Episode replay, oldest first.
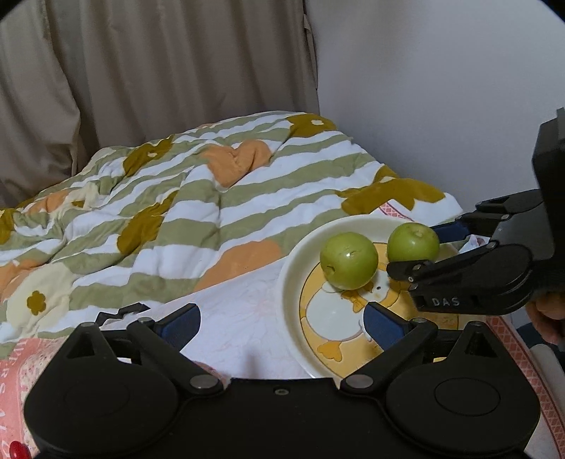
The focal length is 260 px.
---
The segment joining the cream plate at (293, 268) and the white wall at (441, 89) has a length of 70 cm.
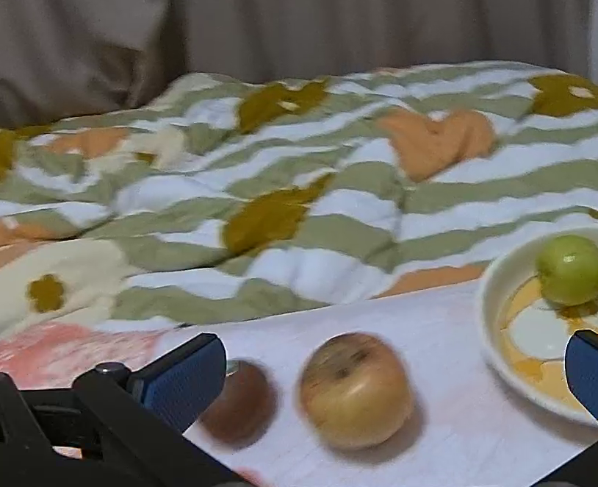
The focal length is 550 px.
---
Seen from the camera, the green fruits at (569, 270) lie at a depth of 36 cm.
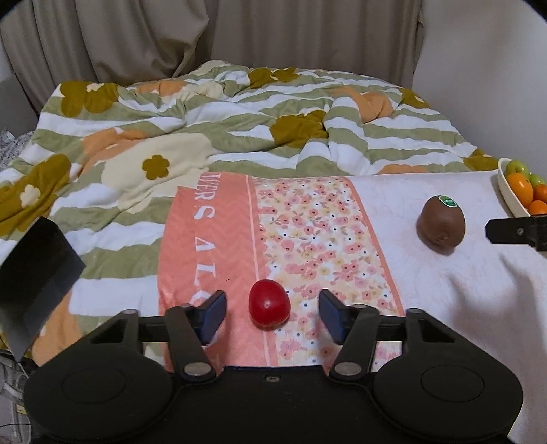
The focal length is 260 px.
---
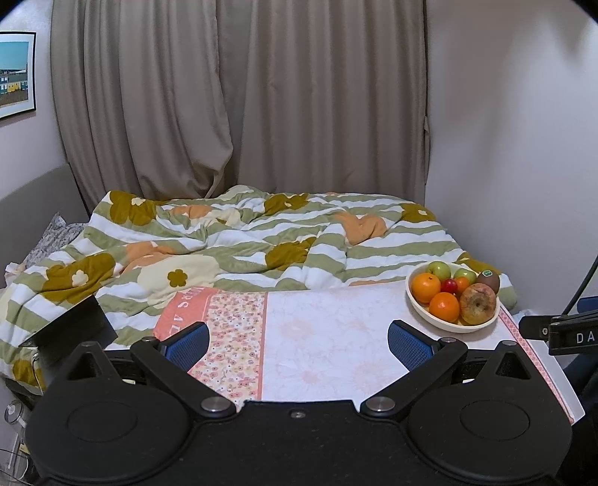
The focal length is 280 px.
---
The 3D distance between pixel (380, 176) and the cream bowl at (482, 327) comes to 140 cm.
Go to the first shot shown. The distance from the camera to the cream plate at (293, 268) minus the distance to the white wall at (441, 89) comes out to -29 cm.
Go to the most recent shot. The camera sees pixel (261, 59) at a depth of 116 cm.
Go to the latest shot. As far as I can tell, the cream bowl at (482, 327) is 39 cm from the camera.
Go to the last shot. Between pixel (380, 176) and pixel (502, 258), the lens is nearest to pixel (502, 258).
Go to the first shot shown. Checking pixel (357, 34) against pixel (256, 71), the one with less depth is pixel (357, 34).
